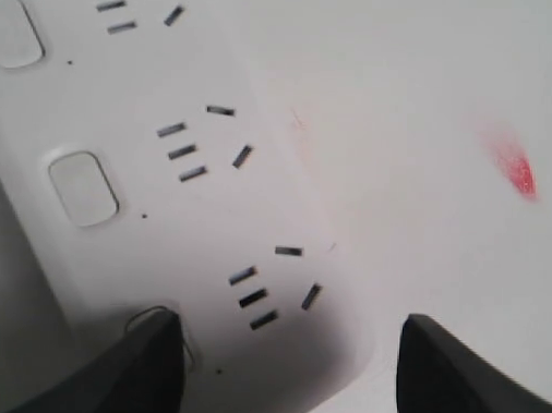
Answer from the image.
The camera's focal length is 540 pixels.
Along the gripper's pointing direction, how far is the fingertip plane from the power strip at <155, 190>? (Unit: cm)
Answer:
Around 2.6 centimeters.
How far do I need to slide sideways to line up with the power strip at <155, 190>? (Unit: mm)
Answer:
33 millimeters left.
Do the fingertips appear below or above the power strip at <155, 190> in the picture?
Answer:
Below.
